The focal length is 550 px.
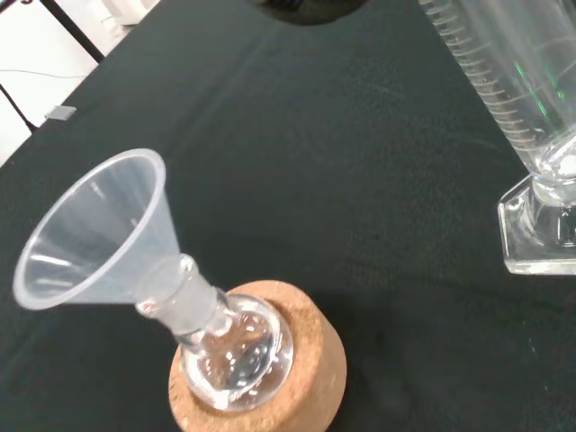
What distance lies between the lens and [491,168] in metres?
0.300

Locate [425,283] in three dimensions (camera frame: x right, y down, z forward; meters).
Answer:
(0.066, 0.033, 0.272)

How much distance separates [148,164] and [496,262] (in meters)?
0.168

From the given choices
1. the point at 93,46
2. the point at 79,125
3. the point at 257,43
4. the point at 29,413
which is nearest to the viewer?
the point at 29,413

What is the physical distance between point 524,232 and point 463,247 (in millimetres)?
30

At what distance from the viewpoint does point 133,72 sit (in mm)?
594

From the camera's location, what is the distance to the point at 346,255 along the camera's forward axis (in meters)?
0.304

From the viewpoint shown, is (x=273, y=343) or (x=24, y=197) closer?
(x=273, y=343)

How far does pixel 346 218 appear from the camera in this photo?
32.2cm

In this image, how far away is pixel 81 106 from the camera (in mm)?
595

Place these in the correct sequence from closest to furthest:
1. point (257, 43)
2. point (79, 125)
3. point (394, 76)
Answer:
1. point (394, 76)
2. point (257, 43)
3. point (79, 125)

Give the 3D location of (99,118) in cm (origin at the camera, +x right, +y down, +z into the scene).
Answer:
(-19.2, -9.9, 55.7)

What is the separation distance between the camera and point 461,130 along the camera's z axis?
328mm

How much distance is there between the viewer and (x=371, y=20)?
452mm

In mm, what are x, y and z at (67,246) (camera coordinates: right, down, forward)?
(-82, 11, 204)

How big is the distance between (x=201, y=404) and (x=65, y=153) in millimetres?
375

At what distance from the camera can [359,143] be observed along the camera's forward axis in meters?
0.360

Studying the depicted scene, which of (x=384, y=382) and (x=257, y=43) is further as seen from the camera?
(x=257, y=43)

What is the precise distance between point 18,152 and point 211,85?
0.784 feet

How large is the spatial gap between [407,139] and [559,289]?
0.449ft

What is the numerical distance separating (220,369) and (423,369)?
0.292 feet

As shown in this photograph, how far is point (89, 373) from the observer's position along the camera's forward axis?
1.088ft

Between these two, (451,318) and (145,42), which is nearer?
(451,318)
